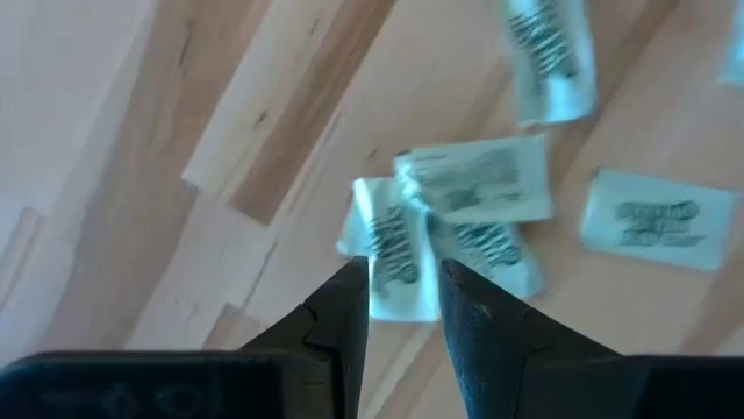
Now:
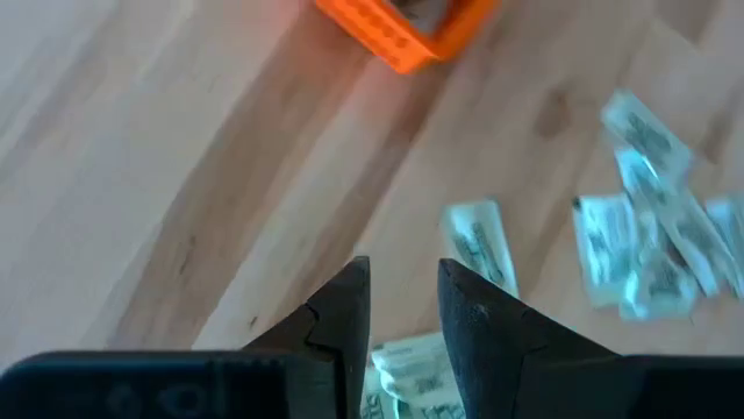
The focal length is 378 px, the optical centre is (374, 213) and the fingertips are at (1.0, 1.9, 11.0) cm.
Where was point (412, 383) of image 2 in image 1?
[444, 194]
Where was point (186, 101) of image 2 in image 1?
out of view
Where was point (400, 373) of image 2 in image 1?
[429, 179]
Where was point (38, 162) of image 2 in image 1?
out of view
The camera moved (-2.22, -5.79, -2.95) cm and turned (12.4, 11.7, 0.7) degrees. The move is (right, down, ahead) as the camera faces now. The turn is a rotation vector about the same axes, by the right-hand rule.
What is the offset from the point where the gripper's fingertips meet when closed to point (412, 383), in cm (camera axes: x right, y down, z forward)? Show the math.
Match in image 1: (444, 194)
Lens distortion: small
Corrected for the turn = (444, 194) rotated by (-12.4, -11.7, -0.7) degrees = (366, 276)
Shift in y = 276 - 383 = -107 px
Pixels from centre = 276 - 213 = 63 px
Depth = (focal length * move down - pixels from centre * move ahead) / shift = (378 * (-5.79) - 63 * (-2.95)) / (-107) = (-2188.62 - (-185.85)) / (-107) = -2002.77 / (-107) = 18.7 cm
Right of the camera = (x - centre x) * depth / focal length = (412 - 374) * 18.7 / 378 = 1.9 cm
Down from the camera = (y - centre y) * depth / focal length = (383 - 213) * 18.7 / 378 = 8.4 cm
Offset = (right, down, depth) - fingertips = (1.9, 8.4, 18.7) - (1.0, 1.9, 11.0) = (0.9, 6.5, 7.7) cm
Between the fingers? no
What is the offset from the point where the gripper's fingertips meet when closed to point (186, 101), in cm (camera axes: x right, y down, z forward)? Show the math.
Match in image 1: out of view, so can't triangulate
Estimated depth: about 18.5 cm
Right of the camera = (x - centre x) * depth / focal length = (186 - 374) * 18.5 / 378 = -9.2 cm
Down from the camera = (y - centre y) * depth / focal length = (101 - 213) * 18.5 / 378 = -5.5 cm
Offset = (right, down, depth) - fingertips = (-9.2, -5.5, 18.5) - (1.0, 1.9, 11.0) = (-10.2, -7.4, 7.5) cm
Between the fingers? no
